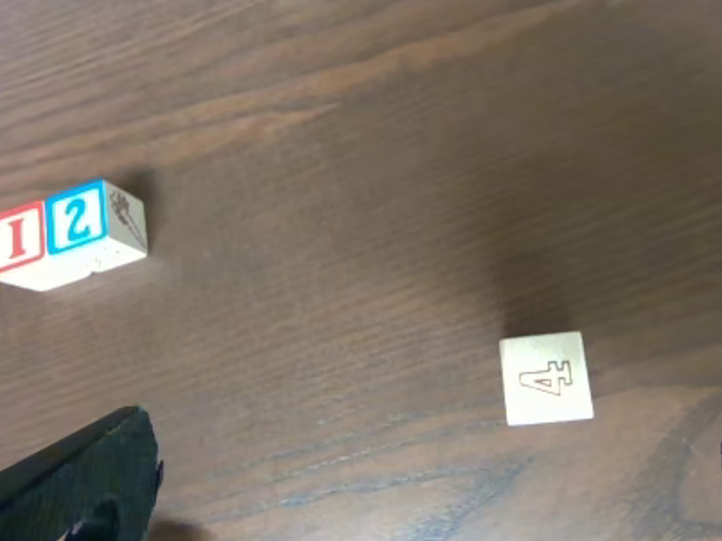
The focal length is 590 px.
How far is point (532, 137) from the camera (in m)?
0.266
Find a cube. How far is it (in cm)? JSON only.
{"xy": [70, 234], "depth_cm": 25.5}
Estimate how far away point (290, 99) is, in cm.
29.3
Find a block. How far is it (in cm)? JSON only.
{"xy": [541, 358], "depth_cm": 20.7}
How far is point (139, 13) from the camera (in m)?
0.327
